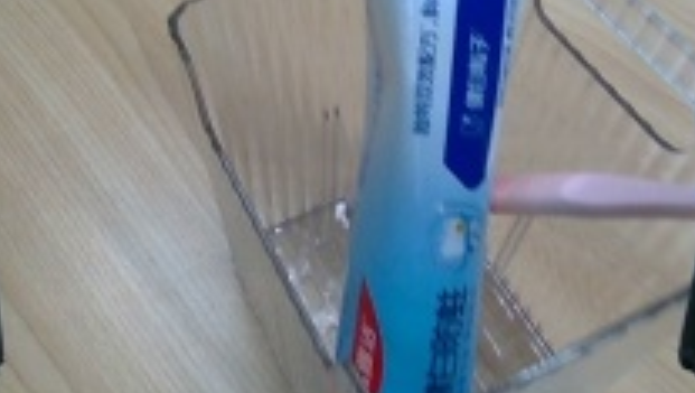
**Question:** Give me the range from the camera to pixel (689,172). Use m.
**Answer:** 0.173 m

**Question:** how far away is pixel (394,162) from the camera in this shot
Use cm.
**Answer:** 16.3 cm

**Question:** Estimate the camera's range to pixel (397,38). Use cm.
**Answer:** 16.0 cm

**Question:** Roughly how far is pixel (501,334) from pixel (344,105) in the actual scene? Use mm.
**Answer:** 89 mm

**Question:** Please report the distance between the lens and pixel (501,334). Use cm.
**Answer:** 24.0 cm

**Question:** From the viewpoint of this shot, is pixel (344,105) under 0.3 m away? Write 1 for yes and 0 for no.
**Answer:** 1

